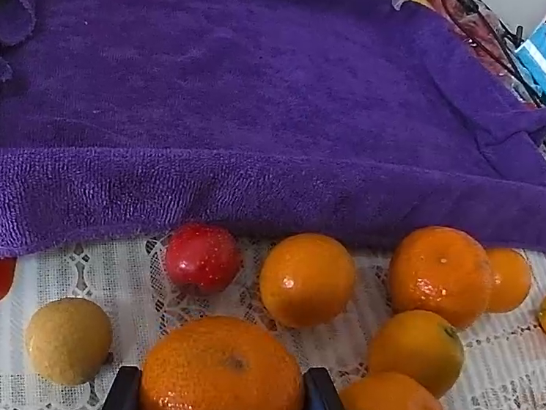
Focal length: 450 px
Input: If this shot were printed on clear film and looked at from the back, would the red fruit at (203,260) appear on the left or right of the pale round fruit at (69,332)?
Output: left
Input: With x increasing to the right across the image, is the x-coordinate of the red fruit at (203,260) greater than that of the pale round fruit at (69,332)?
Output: yes
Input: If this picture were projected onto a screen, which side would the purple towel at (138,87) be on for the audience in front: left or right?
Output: left
